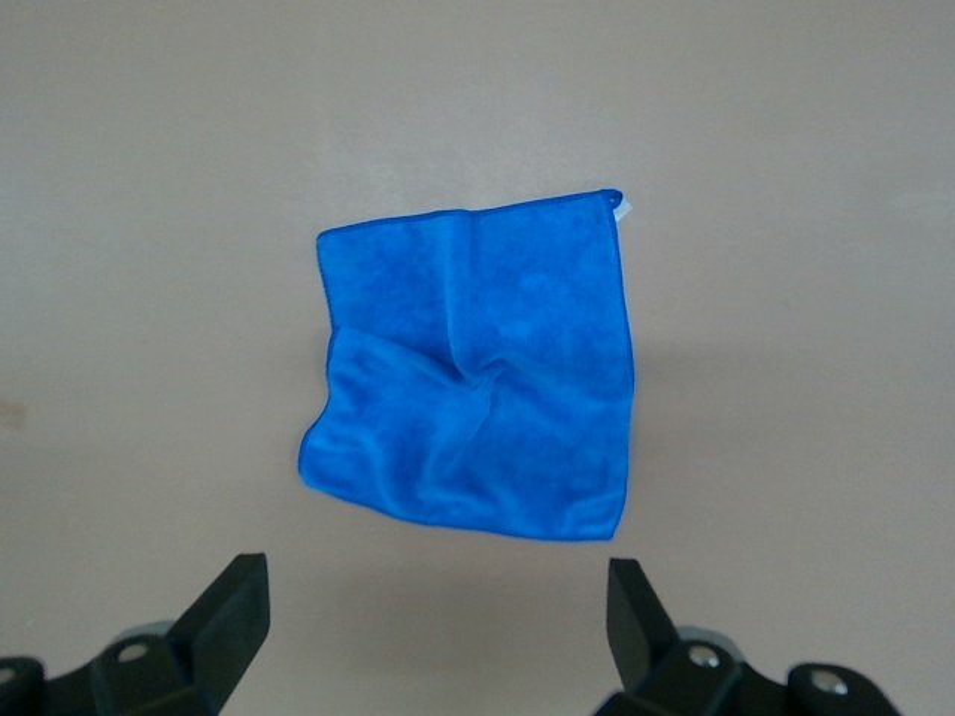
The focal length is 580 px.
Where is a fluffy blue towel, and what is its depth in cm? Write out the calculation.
Pixel: (479, 369)
Edge pixels: (458, 527), (484, 211)
Span in the image = √((484 - 458)² + (527 - 211)²) = 317 px
Actual span ≈ 26.7 cm
Depth = focal length · actual span / span in the image = 580 · 26.7 / 317 = 48.9 cm
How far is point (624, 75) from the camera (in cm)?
44.4
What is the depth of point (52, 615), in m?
0.515
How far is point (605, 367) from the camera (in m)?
0.476
